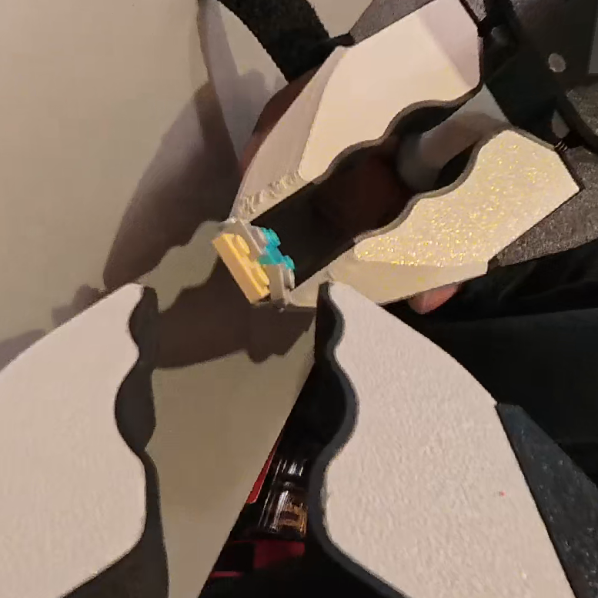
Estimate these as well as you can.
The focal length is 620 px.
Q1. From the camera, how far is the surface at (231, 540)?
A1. 26.7 cm

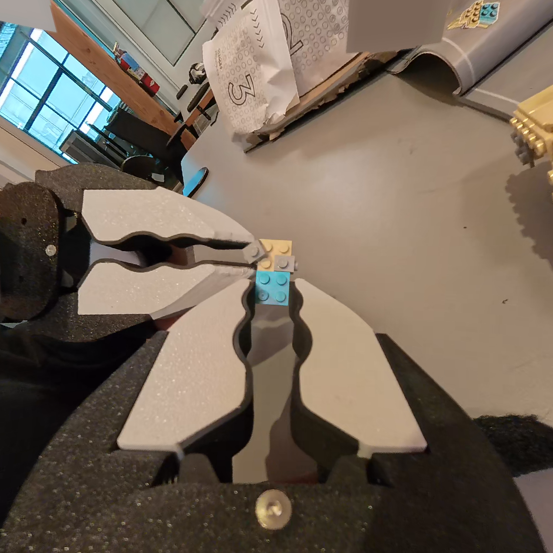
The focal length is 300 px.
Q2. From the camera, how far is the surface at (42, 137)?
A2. 446.5 cm

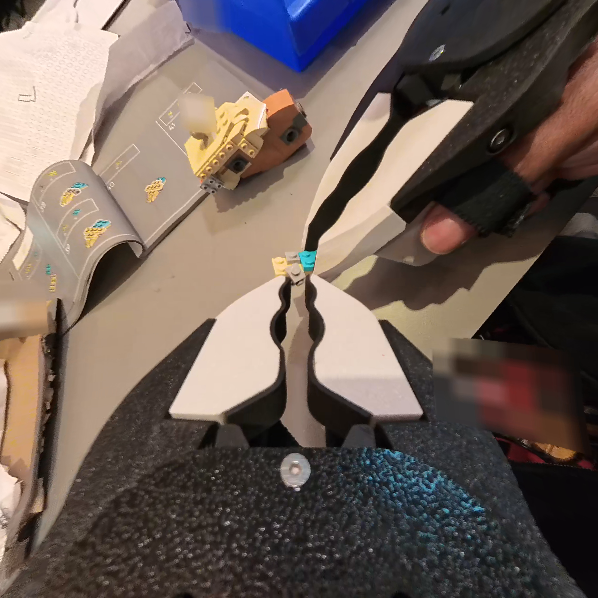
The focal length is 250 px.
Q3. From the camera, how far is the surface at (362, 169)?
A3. 13.4 cm

